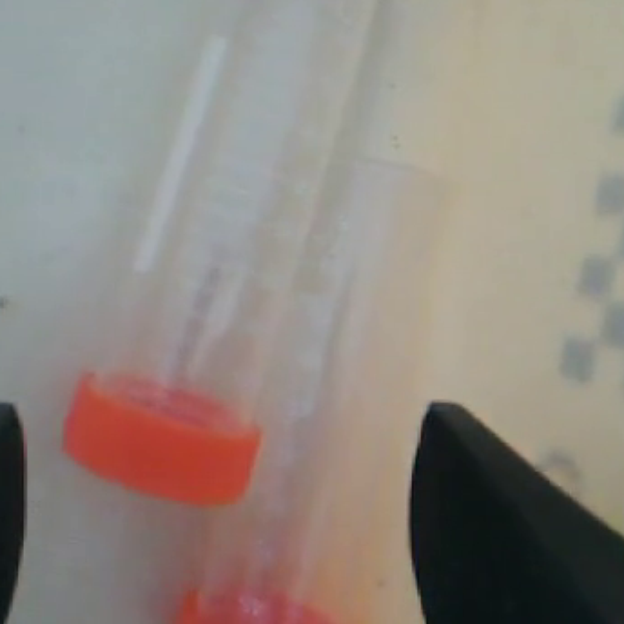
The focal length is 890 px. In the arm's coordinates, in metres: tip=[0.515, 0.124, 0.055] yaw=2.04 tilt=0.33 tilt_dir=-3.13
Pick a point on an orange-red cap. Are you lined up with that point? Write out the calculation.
Orange-red cap: at (164, 441)
Where the gripper would land: (180, 385)
Offset right in the picture ≈ -0.004 m
Offset up in the picture ≈ -0.009 m
Picture right, in the arm's axes = (cos(yaw), sin(yaw)) = (cos(2.04), sin(2.04)) = (-0.452, 0.892)
Picture up, in the arm's axes = (-sin(yaw), cos(yaw)) = (-0.892, -0.452)
Move = offset right × picture right + offset up × picture up = -0.004 × (-0.452, 0.892) + (-0.009) × (-0.892, -0.452) = (0.010, 0.000) m
New position = tip + move = (0.515, 0.124) + (0.010, 0.000) = (0.525, 0.124) m
Length of the move = √(0.010² + 0.000²) = 0.010 m
Lined up (within 0.02 m)? 0.010 < 0.02, so yes
